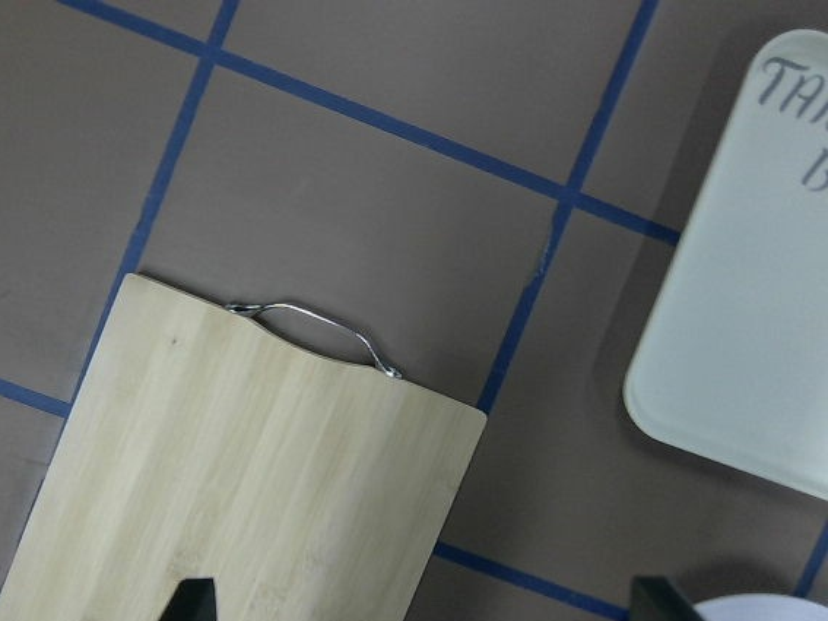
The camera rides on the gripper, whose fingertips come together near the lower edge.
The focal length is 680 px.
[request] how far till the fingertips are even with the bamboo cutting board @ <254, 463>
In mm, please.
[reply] 258
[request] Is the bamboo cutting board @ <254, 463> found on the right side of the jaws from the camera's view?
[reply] No
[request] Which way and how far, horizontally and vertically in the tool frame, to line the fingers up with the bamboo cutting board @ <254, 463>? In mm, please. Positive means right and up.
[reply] (-83, -41)
